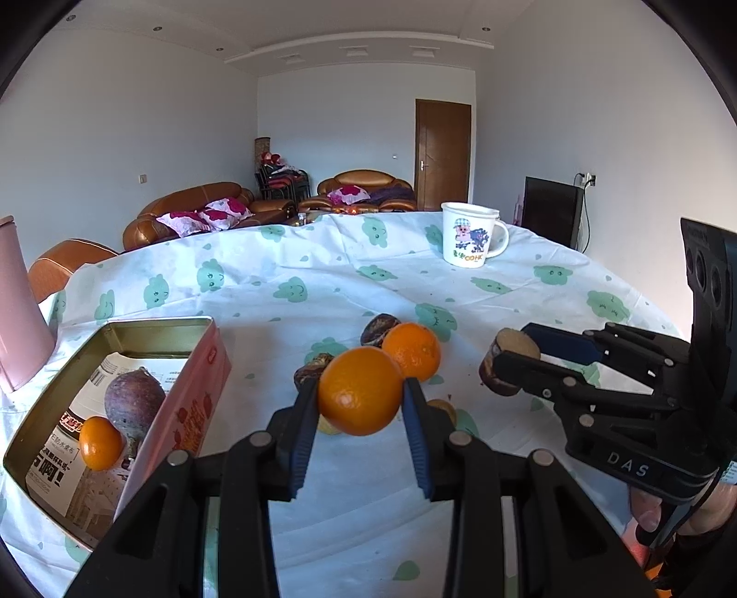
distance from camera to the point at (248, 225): 259 cm
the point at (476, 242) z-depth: 41 cm
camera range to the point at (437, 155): 374 cm
